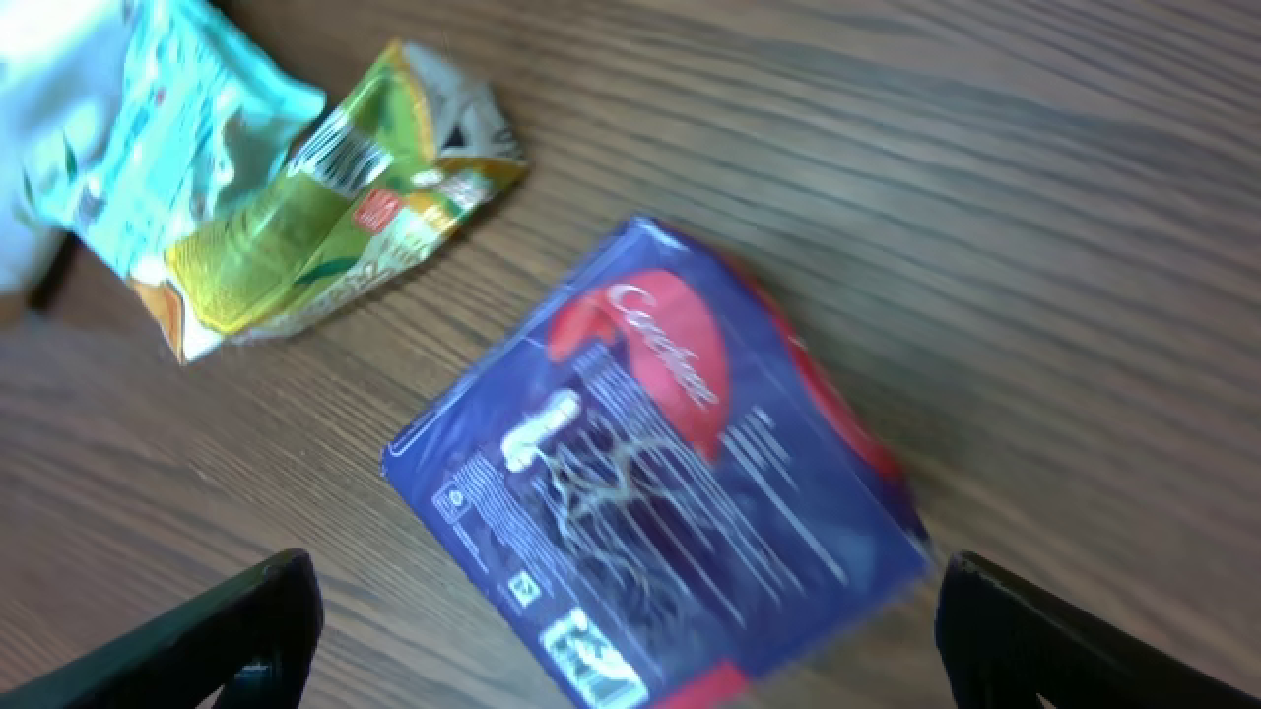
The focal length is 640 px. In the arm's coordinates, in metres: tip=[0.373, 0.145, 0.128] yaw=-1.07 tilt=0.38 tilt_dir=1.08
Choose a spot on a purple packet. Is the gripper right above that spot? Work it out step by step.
Purple packet: pixel (651, 483)
Spot straight below the gripper: (688, 448)
Offset right in the picture ≈ -0.010 m
Offset up in the picture ≈ -0.010 m
Picture right, in the arm's axes = (cos(yaw), sin(yaw)) = (cos(-1.07), sin(-1.07)) = (0.480, -0.877)
Picture up, in the arm's axes = (-sin(yaw), cos(yaw)) = (0.877, 0.480)
Move = offset right × picture right + offset up × picture up = -0.010 × (0.480, -0.877) + (-0.010) × (0.877, 0.480) = (-0.014, 0.004) m
Goal = tip + move = (0.373, 0.145) + (-0.014, 0.004) = (0.359, 0.149) m
Length of the move = √((-0.014)² + 0.004²) = 0.015 m
Lined up (within 0.02 m)? 0.015 < 0.02, so yes
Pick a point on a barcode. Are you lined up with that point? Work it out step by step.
Barcode: pixel (601, 676)
Spot straight below the gripper: (688, 448)
Offset right in the picture ≈ -0.025 m
Offset up in the picture ≈ -0.070 m
Picture right, in the arm's axes = (cos(yaw), sin(yaw)) = (cos(-1.07), sin(-1.07)) = (0.480, -0.877)
Picture up, in the arm's axes = (-sin(yaw), cos(yaw)) = (0.877, 0.480)
Move = offset right × picture right + offset up × picture up = -0.025 × (0.480, -0.877) + (-0.070) × (0.877, 0.480) = (-0.073, -0.012) m
Goal = tip + move = (0.373, 0.145) + (-0.073, -0.012) = (0.300, 0.133) m
Length of the move = √((-0.073)² + (-0.012)²) = 0.074 m
Lined up (within 0.02 m)? 0.074 ≥ 0.02, so no
